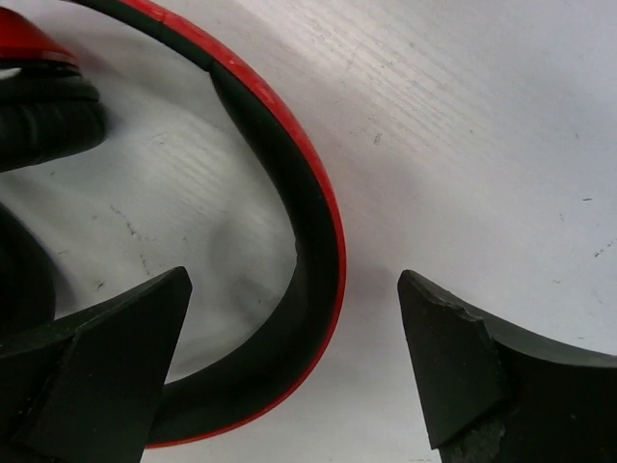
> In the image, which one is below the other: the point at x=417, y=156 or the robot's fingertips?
The robot's fingertips.
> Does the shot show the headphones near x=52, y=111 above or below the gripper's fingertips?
Above.
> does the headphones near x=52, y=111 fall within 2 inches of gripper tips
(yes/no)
No.
